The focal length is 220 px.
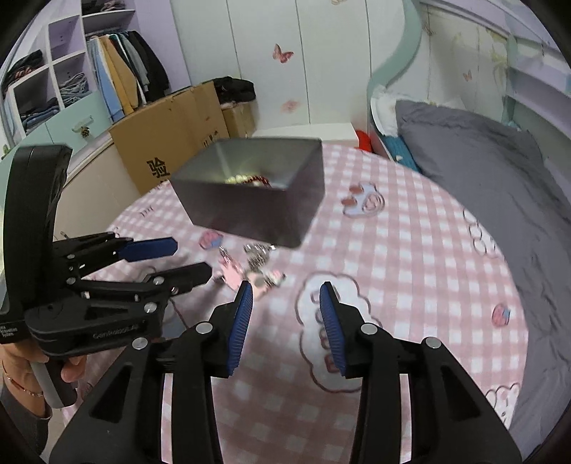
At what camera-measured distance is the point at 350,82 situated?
104.9 cm

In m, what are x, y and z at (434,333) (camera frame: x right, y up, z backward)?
(0.111, -0.074, -0.123)

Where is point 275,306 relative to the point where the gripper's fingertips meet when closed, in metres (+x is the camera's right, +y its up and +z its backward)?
(-0.008, -0.020, -0.036)

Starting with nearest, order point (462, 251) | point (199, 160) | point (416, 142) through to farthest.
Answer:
point (462, 251) < point (199, 160) < point (416, 142)

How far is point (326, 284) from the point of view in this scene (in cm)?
11.4

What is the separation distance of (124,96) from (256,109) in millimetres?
823

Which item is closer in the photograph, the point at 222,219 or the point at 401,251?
the point at 401,251

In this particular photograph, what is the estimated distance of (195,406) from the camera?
0.042 meters

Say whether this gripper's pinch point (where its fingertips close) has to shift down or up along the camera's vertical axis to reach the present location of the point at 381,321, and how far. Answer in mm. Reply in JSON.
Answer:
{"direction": "down", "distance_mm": 28}

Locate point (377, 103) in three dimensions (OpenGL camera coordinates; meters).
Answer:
(0.534, 0.742, -1.026)

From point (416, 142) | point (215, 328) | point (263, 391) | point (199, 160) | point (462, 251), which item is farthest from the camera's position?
point (416, 142)

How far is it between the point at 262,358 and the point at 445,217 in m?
0.228

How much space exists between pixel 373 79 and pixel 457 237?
1.263 metres

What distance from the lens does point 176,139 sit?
2.344ft

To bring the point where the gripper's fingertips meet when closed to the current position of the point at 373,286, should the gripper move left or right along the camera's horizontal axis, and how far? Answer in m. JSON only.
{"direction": "right", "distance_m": 0.070}

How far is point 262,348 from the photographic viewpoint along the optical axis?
14.2 cm

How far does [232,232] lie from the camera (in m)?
0.225

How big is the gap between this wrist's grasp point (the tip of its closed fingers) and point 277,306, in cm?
4.1

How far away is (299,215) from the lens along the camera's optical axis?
0.610 ft

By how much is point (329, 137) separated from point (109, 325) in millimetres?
1190

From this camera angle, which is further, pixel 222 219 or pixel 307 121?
pixel 307 121

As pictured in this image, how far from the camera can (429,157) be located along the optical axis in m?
0.662

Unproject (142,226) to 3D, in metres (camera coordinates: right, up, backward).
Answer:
(-0.203, 0.010, -0.269)

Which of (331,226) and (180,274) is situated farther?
(331,226)

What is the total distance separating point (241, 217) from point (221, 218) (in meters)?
0.027

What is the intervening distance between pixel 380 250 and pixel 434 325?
0.083 m

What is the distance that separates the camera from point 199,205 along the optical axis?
21.5cm
